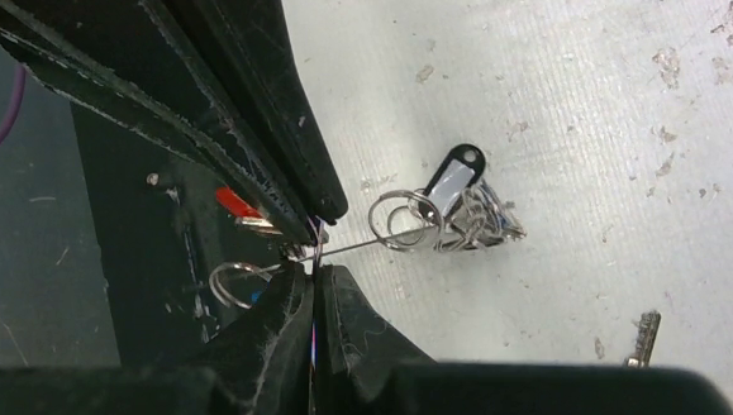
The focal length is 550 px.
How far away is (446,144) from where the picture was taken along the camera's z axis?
12.39 inches

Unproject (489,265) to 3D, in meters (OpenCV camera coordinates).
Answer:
(0.066, 0.031, 0.306)

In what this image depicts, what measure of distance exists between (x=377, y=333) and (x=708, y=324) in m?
0.251

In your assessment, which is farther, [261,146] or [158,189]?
[158,189]

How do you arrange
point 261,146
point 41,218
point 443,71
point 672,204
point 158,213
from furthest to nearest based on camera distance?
point 41,218
point 158,213
point 443,71
point 672,204
point 261,146

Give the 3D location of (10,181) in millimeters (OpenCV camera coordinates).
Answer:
(-269, -20, 394)

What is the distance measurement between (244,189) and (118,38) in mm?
41

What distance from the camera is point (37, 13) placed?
7.0cm

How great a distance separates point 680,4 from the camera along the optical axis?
0.944 ft

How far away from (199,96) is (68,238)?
34.2 cm

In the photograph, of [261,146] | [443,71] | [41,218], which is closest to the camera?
[261,146]

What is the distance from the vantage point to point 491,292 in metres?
0.305

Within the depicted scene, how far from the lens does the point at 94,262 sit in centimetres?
37.1

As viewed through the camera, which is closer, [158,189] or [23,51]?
[23,51]

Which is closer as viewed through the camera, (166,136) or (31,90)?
(166,136)

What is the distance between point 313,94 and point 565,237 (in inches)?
6.53

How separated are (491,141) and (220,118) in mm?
233

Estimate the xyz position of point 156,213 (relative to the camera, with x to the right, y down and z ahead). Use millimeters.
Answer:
(-141, 4, 359)

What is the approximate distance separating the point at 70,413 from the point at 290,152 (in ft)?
0.268

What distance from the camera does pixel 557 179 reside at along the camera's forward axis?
0.982 feet

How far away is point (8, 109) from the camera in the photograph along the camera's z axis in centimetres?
39.0

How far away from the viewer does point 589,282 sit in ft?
0.962

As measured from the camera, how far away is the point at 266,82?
9.9 cm
